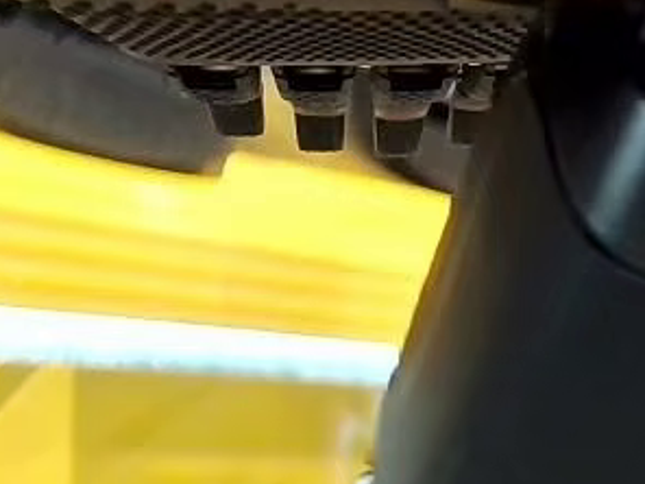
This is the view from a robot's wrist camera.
Range to the surface at <513, 107>? No need to be exact. Write numbers in words.
Answer: Seven centimetres
which one is more distant the surface at <619, 369> or the surface at <201, 86>
Answer: The surface at <201, 86>
depth of the surface at <423, 297>
No need to be exact. Write numbers in words.
Answer: Eight centimetres
Let me know the depth of the surface at <513, 251>. No need to be exact. Write numbers in words.
Answer: Six centimetres
